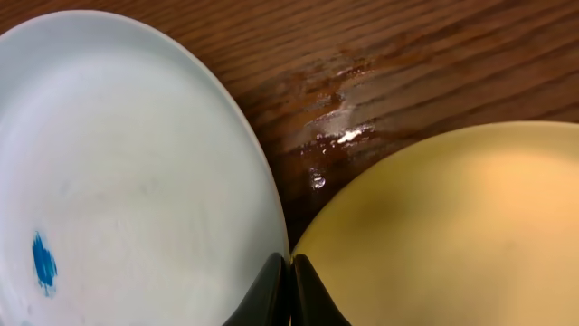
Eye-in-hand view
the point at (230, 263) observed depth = 12.4 cm
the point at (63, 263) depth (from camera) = 14.6 cm
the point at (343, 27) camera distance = 13.6 cm
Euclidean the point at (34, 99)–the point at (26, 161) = 3.2 cm
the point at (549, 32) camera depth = 12.0 cm
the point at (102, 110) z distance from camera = 13.3 cm
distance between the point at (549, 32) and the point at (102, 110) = 19.5 cm
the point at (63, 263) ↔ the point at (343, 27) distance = 17.9 cm
